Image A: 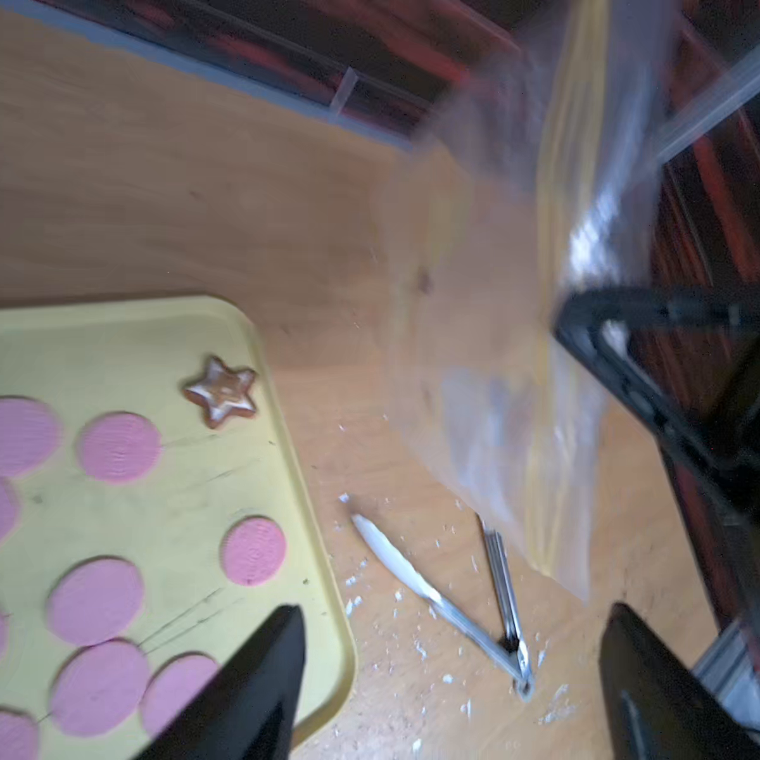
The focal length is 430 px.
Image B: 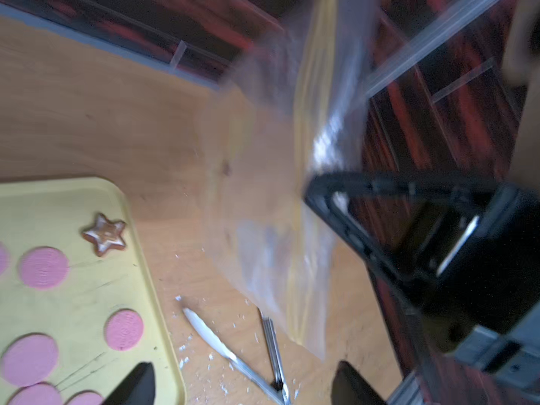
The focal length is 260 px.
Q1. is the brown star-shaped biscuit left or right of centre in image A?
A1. left

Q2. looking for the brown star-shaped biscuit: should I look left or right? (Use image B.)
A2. left

